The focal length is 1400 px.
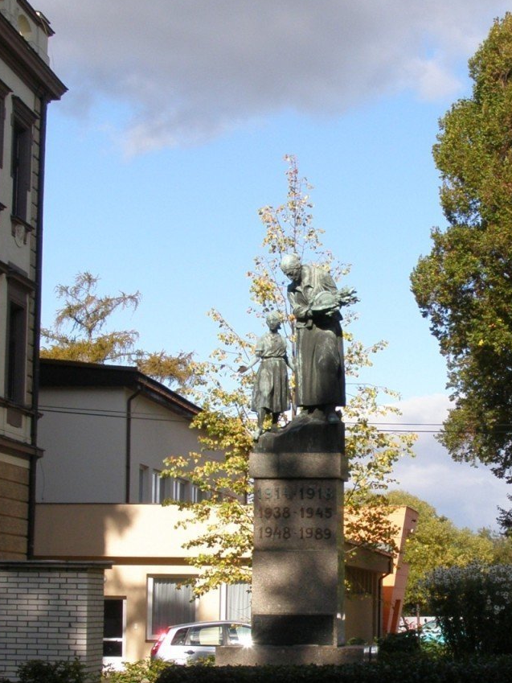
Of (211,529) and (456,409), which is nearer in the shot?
(211,529)

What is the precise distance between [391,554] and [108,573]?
8817 millimetres

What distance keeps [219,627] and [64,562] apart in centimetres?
888

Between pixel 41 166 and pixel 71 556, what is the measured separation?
33.6ft

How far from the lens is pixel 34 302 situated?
33550 mm

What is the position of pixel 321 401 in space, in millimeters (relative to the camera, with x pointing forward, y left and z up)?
(12537, -591, -541)

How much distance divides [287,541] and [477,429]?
2759 centimetres

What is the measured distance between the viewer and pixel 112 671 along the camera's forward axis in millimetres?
21350

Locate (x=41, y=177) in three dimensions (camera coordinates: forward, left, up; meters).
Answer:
(34.19, 5.16, 3.94)

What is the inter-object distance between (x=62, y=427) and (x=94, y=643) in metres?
19.8

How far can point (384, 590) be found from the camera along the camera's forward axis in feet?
177

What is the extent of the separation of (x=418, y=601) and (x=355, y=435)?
25.7ft

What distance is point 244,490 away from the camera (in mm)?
28257

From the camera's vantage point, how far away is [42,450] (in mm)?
33406

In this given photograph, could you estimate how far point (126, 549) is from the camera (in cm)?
3657

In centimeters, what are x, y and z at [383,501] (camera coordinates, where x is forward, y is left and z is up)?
(2783, -255, -320)

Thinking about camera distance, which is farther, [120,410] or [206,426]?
[120,410]

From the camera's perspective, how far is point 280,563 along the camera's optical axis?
474 inches

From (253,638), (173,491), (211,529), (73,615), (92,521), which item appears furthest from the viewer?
(173,491)

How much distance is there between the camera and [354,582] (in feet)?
126

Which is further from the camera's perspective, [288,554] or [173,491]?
[173,491]

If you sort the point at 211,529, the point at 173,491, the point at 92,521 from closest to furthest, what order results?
1. the point at 211,529
2. the point at 92,521
3. the point at 173,491

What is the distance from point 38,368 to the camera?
34083 mm
